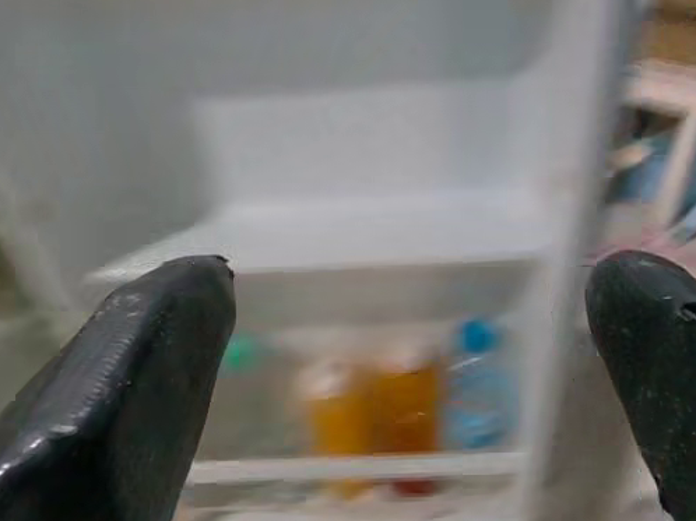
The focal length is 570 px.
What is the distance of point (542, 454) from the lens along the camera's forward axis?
0.465 meters

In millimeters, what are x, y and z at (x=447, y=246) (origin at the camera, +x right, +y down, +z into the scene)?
(66, -9, 372)

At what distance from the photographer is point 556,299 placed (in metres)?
0.379

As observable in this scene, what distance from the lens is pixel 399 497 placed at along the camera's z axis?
0.531 meters

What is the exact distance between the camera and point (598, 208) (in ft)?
1.072

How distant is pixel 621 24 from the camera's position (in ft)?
0.882

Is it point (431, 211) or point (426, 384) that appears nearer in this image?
point (431, 211)

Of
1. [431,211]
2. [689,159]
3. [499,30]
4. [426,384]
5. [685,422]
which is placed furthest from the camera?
[689,159]

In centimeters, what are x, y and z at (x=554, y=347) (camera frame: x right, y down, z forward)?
(15.0, 6.3, 40.5)

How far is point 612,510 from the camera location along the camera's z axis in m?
0.826

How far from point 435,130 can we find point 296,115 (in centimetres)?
9.5

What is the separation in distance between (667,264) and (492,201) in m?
0.315

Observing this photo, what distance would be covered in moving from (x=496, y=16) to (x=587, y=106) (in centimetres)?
8.1

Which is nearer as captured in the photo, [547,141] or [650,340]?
[650,340]

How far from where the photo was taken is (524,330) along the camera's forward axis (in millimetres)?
440

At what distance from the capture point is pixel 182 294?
80 mm

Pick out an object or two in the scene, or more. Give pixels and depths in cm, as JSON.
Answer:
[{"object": "orange bottles", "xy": [373, 404], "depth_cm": 50.4}]

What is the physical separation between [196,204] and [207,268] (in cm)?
34.3
